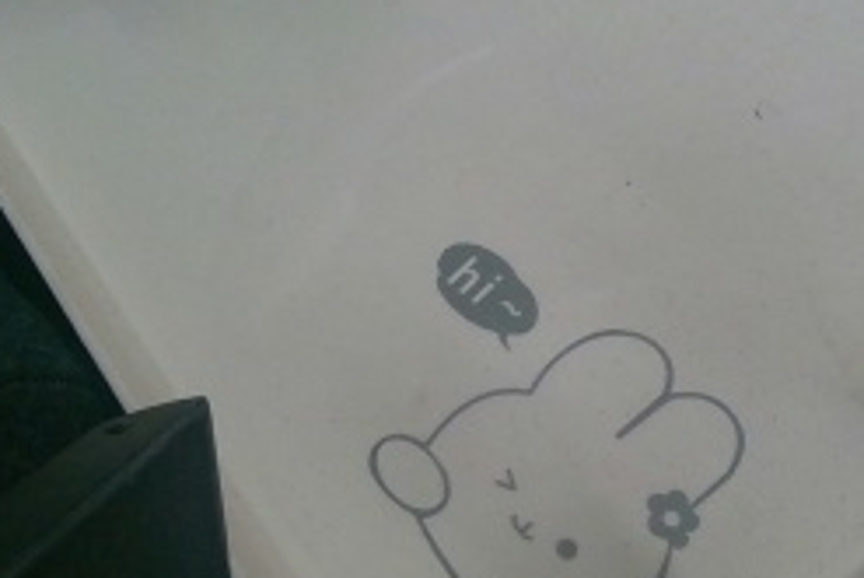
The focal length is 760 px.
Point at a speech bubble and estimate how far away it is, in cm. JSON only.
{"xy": [480, 281], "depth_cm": 19.3}
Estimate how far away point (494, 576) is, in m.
0.161
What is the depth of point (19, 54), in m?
0.241
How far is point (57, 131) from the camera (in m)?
0.225
